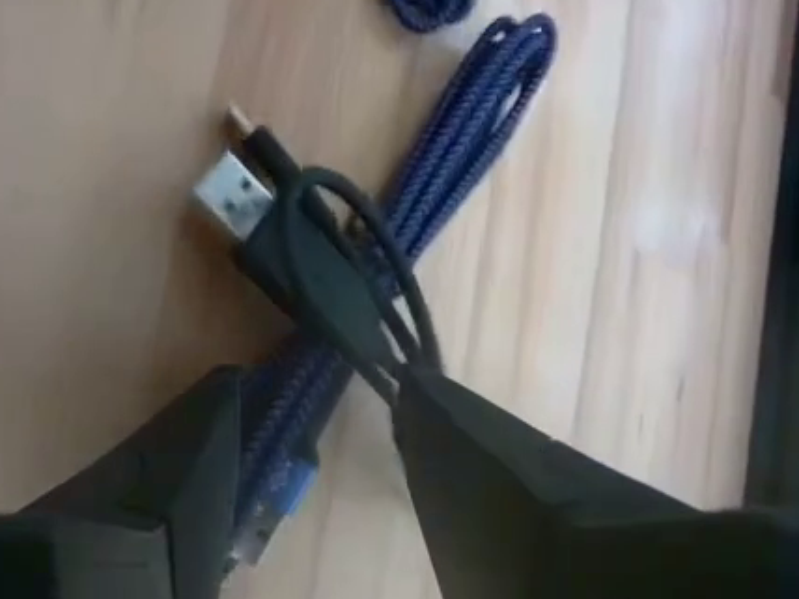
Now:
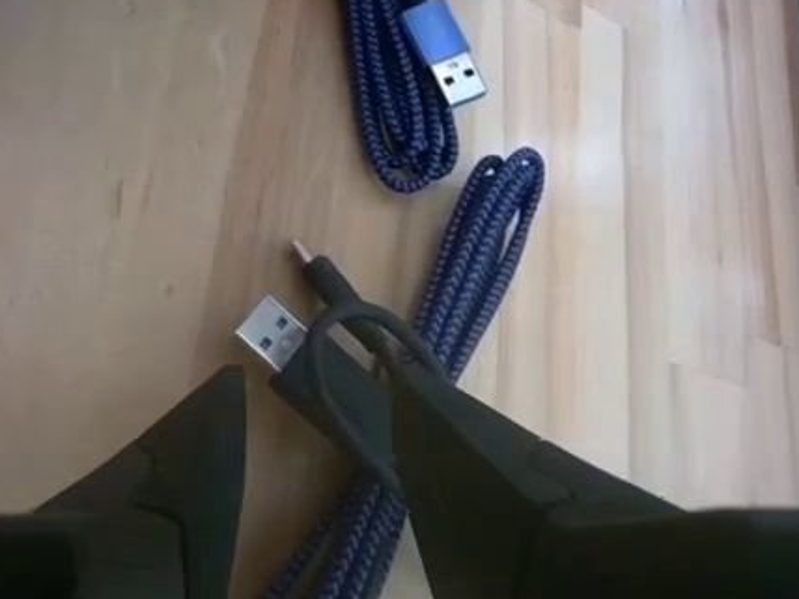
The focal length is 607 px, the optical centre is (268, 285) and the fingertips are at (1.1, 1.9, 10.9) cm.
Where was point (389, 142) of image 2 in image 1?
out of view
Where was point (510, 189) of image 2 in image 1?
[518, 57]
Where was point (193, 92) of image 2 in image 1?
out of view
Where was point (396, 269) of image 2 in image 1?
[394, 118]
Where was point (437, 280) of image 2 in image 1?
[422, 146]
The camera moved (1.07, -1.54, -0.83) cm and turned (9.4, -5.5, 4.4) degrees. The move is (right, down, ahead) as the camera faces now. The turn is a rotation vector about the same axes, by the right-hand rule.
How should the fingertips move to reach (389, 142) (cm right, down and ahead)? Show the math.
Same point in image 1: out of view, so can't triangulate
Depth by eye ≈ 16.0 cm
Right of the camera = (x - centre x) · depth / focal length = (389 - 268) · 16.0 / 607 = 3.2 cm
Down from the camera = (y - centre y) · depth / focal length = (142 - 285) · 16.0 / 607 = -3.8 cm
From the fingertips = (right, down, depth) - fingertips = (3.2, -3.8, 16.0) - (1.1, 1.9, 10.9) = (2.1, -5.7, 5.1) cm
If I closed now, would that point be between the fingertips? no
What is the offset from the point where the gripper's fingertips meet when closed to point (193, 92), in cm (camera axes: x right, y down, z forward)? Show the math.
Same point in image 1: out of view, so can't triangulate
Depth by eye ≈ 14.4 cm
Right of the camera = (x - centre x) · depth / focal length = (193 - 268) · 14.4 / 607 = -1.8 cm
Down from the camera = (y - centre y) · depth / focal length = (92 - 285) · 14.4 / 607 = -4.6 cm
From the fingertips = (right, down, depth) - fingertips = (-1.8, -4.6, 14.4) - (1.1, 1.9, 10.9) = (-2.9, -6.5, 3.5) cm
If I closed now, would that point be between the fingertips? no
